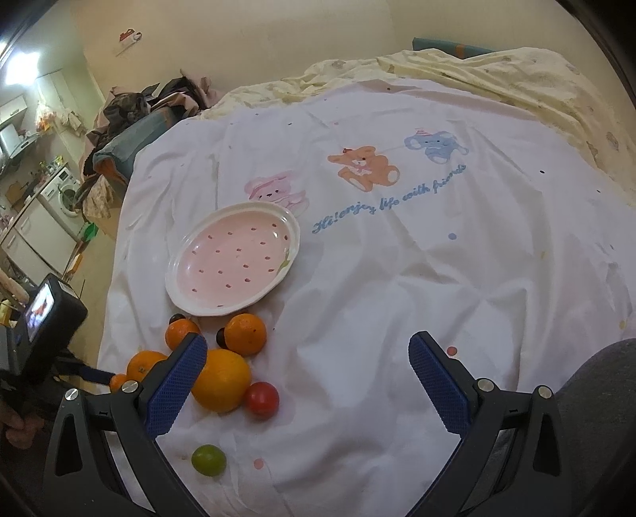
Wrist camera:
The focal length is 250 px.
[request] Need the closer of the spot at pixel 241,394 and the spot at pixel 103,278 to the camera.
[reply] The spot at pixel 241,394
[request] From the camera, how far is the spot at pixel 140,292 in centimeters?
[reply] ~29.8 centimeters
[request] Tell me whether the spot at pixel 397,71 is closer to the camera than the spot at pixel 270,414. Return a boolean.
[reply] False
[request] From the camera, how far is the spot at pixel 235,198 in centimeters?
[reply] ~42.1 centimeters
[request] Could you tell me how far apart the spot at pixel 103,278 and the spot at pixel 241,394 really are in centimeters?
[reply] ~171.2 centimeters
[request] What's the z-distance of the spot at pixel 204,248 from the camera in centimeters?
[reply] ~35.5 centimeters
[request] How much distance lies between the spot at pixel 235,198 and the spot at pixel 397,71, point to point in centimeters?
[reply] ~95.9 centimeters
